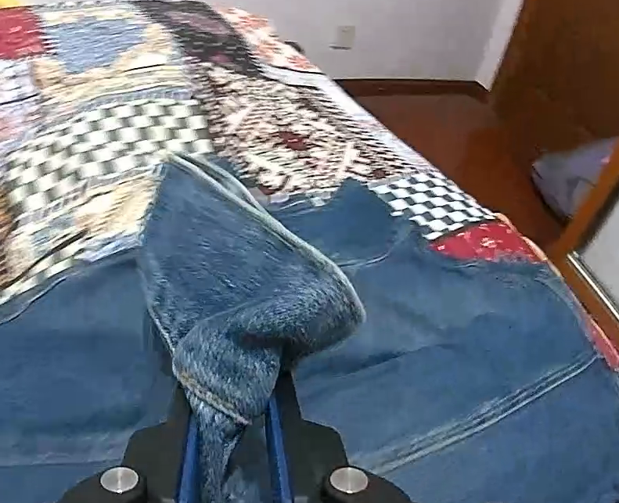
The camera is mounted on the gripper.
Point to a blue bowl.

I'd need a view that shows the blue bowl, and this one doesn't.

Any jacket in view? Reply YES or NO.

YES.

Point to the cover, then give the depth in mm.

(48, 153), 377 mm

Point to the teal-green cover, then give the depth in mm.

I can't find the teal-green cover in this picture.

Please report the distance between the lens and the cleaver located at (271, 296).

There isn't a cleaver in this view.

